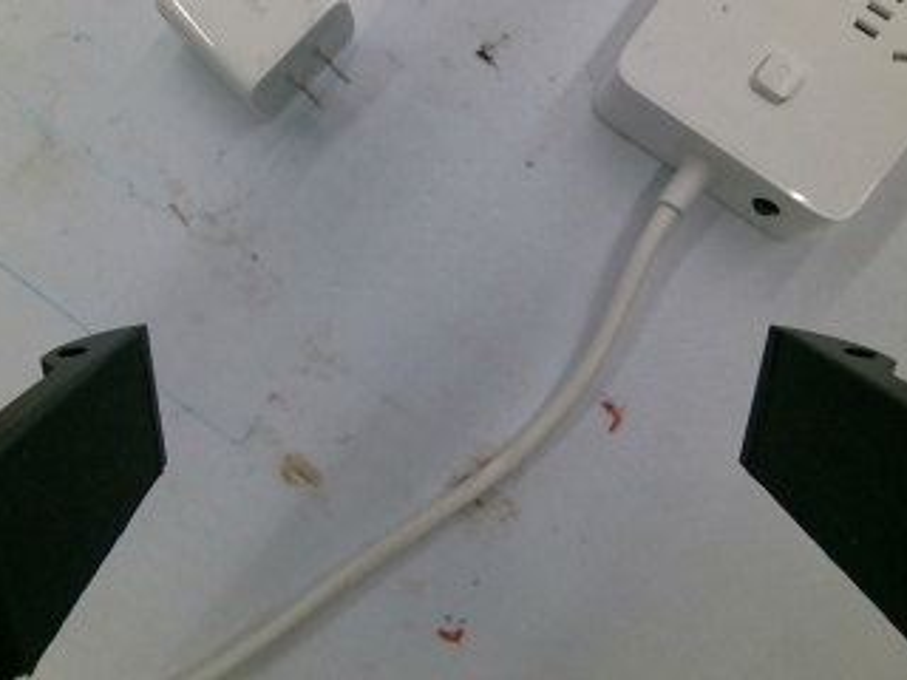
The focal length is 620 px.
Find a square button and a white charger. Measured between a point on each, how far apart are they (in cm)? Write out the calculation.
Square button: pixel (778, 77), depth ~ 18.4 cm
White charger: pixel (265, 43), depth ~ 19.9 cm
Difference in the image plane ~ 15.9 cm
Depth difference = 19.9 - 18.4 = 1.5 cm
Total distance = sqrt(difference in the image plane**2 + depth difference**2) = sqrt(15.9**2 + 1.5**2) = 16.0 cm
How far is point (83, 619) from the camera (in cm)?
23.0
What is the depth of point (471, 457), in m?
0.219
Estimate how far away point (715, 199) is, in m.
0.212
